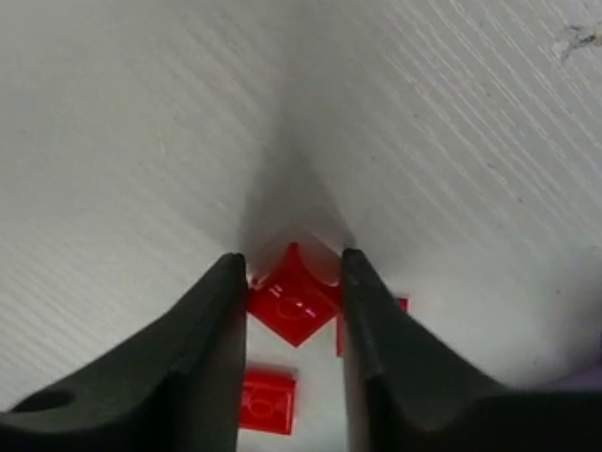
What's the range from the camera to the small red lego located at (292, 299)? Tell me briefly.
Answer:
That's 151 mm.
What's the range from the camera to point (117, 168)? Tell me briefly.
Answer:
That's 147 mm.
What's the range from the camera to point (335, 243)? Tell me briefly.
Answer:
That's 149 mm.
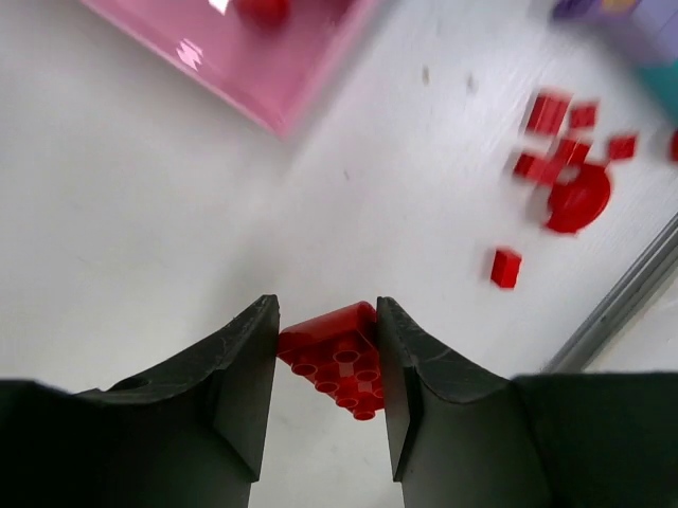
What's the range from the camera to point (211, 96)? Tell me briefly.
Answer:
That's 219 mm.
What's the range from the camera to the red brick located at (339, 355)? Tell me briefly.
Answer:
That's 147 mm.
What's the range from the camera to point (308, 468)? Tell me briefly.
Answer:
That's 327 mm.
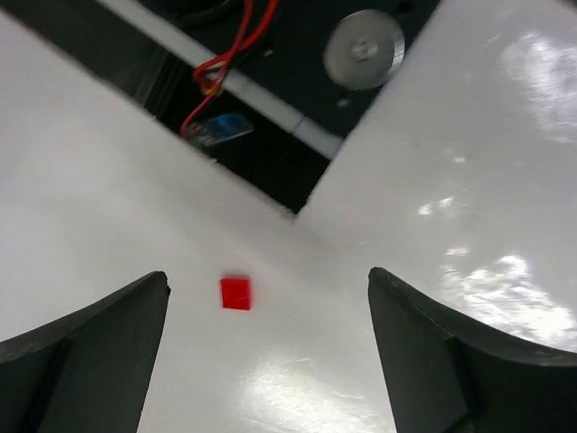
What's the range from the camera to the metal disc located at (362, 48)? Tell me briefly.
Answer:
That's 163 mm.
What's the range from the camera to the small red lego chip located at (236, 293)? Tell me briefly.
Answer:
That's 207 mm.
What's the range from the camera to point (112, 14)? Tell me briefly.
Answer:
That's 192 mm.
